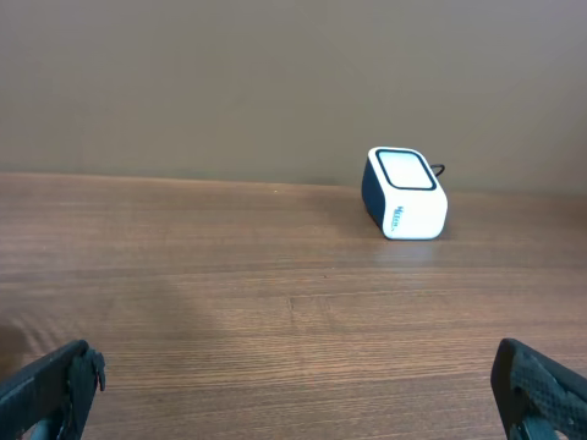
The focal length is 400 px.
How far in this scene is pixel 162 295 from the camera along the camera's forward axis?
1.238 ft

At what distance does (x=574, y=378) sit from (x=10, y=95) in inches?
25.97

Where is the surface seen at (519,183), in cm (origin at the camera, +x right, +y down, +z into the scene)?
(42.2, -6.8, 73.5)

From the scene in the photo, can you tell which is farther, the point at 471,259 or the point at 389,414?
the point at 471,259

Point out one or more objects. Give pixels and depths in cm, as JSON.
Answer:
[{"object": "plain beige wall", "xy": [269, 73], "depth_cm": 57.3}]

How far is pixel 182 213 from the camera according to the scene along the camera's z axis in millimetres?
520

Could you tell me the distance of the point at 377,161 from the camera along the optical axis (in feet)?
1.786

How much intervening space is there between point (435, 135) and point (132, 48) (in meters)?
0.481

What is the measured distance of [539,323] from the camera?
40.5 centimetres

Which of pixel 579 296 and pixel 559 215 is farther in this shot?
pixel 559 215

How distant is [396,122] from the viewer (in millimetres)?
641

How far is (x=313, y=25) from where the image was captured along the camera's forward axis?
21.68 inches

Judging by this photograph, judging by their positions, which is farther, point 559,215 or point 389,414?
point 559,215

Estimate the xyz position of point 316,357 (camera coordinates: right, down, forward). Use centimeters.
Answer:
(1.9, 11.6, 33.3)

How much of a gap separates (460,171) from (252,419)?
1.914ft

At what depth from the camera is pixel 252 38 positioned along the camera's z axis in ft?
1.795

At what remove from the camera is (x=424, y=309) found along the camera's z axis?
405 millimetres

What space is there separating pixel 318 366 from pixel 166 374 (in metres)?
0.120
